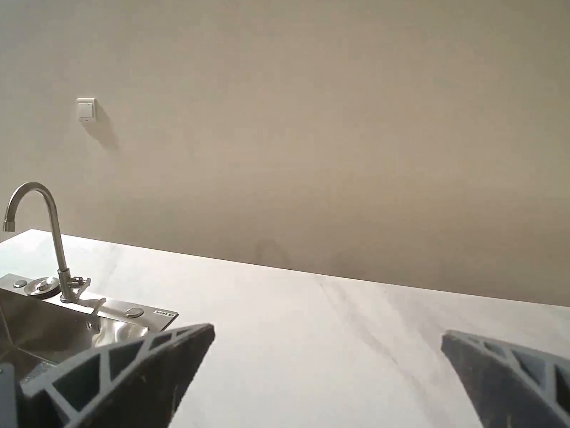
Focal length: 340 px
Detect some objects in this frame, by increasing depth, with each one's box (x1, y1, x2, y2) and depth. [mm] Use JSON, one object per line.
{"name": "metal faucet", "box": [3, 182, 86, 303], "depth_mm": 712}
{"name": "white wall switch", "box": [77, 98, 96, 123], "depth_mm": 1111}

